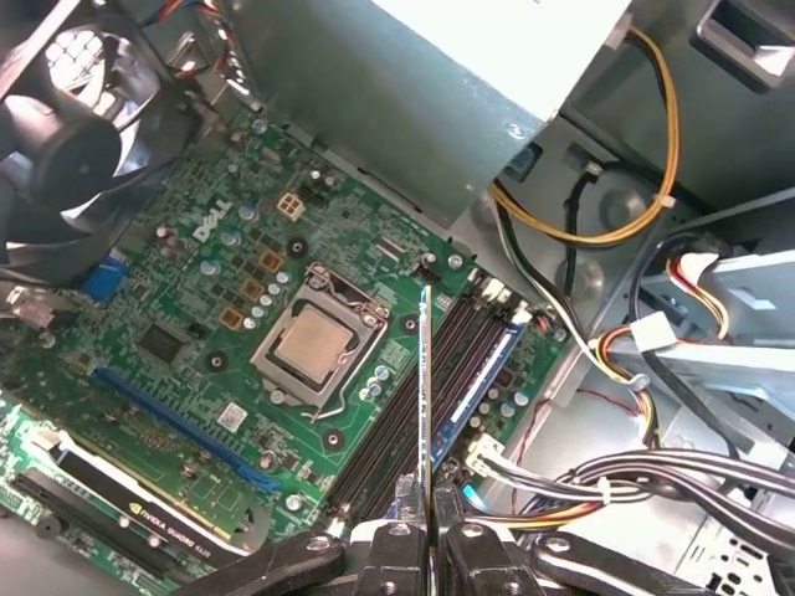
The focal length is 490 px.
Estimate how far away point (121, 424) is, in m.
0.22
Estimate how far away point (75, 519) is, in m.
0.24
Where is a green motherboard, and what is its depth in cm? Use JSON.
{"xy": [255, 325], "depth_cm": 26.1}
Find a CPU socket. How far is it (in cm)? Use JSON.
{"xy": [329, 328], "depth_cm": 26.5}
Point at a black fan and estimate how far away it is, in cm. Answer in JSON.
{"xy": [95, 121], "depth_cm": 16.2}
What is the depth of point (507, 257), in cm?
29.1
